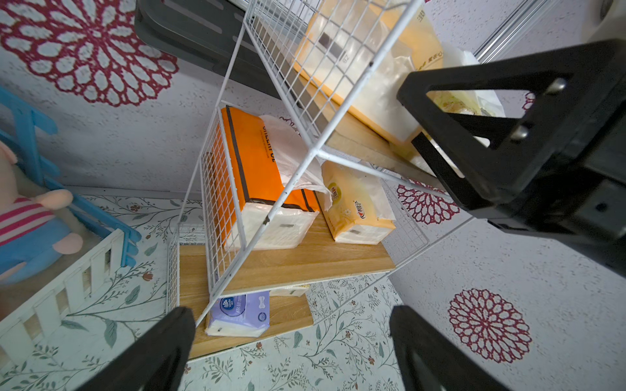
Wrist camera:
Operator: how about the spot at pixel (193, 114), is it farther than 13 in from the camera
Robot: Yes
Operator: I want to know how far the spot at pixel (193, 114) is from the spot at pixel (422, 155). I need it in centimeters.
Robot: About 43.4 cm
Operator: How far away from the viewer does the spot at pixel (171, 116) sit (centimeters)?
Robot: About 43.1 cm
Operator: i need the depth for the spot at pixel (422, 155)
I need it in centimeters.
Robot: About 16.1 cm
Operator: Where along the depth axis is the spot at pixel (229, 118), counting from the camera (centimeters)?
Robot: About 26.1 cm
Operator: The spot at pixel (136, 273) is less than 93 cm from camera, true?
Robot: Yes
